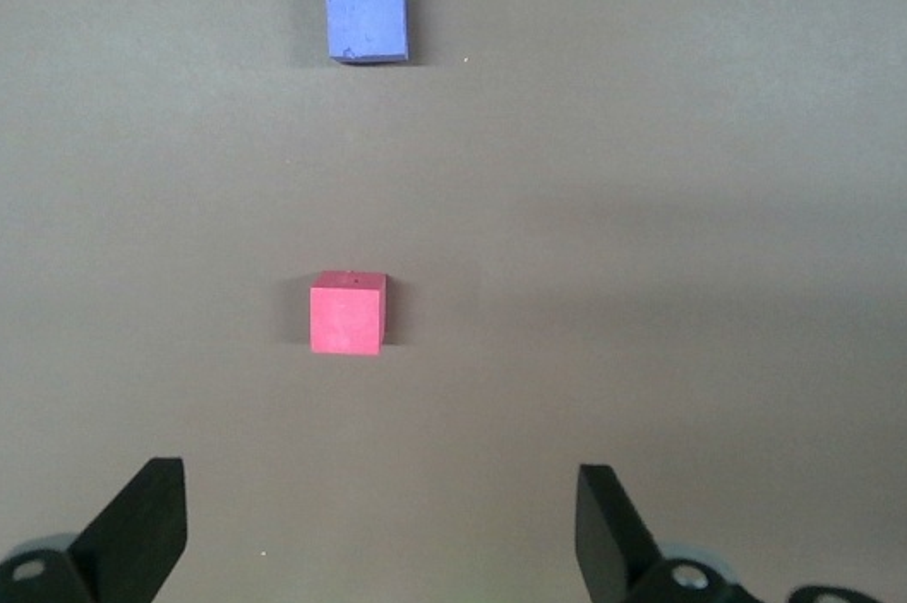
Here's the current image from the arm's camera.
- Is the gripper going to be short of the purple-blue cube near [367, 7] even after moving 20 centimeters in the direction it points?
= Yep.
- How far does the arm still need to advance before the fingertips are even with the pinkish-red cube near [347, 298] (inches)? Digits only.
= 15.8
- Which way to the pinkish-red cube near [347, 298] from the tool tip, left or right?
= left
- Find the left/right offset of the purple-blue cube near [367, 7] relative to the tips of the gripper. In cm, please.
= 3.4 to the left
